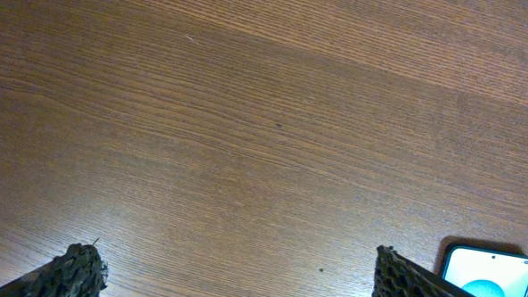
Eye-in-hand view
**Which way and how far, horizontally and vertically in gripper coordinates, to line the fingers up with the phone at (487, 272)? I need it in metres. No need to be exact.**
0.23 right, 0.14 down

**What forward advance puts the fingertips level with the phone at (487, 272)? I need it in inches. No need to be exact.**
5

